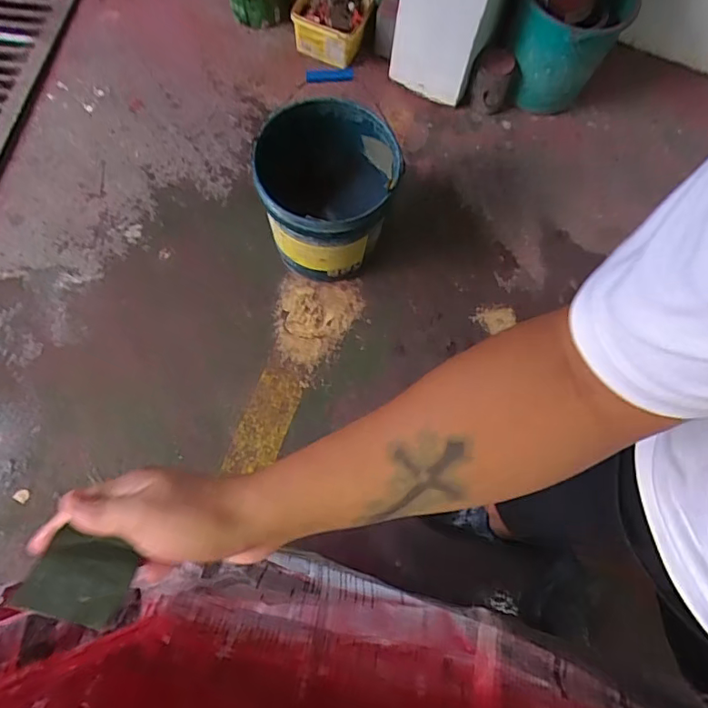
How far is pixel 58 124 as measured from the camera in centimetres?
165.3

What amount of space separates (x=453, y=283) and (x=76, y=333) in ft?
3.209

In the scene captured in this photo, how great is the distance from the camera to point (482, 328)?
1387 mm

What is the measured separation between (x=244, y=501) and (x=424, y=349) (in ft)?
3.533

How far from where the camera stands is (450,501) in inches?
13.59

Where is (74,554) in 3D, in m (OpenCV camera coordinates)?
(-0.194, 0.139, 0.372)

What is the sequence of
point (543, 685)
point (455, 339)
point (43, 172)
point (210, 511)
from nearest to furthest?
1. point (210, 511)
2. point (543, 685)
3. point (455, 339)
4. point (43, 172)

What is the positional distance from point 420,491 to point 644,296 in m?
0.170

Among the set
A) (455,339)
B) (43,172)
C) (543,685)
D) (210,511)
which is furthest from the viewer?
(43,172)

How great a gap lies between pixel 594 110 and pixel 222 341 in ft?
4.281

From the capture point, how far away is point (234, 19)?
6.310ft

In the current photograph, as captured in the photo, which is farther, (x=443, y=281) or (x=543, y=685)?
(x=443, y=281)

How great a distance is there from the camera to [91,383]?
4.325ft

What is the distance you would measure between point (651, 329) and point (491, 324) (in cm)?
115.1

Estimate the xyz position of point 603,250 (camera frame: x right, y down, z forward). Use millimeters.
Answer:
(742, -309, 1598)

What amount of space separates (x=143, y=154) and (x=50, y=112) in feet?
1.155

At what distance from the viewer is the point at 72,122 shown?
166.0 centimetres

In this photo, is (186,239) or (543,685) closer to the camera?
(543,685)

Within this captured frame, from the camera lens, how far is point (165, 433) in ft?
4.123

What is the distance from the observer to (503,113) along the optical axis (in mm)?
1689

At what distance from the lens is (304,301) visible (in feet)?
4.569

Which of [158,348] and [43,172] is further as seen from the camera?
[43,172]

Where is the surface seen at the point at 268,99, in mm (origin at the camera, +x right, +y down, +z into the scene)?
(-285, -848, 1789)
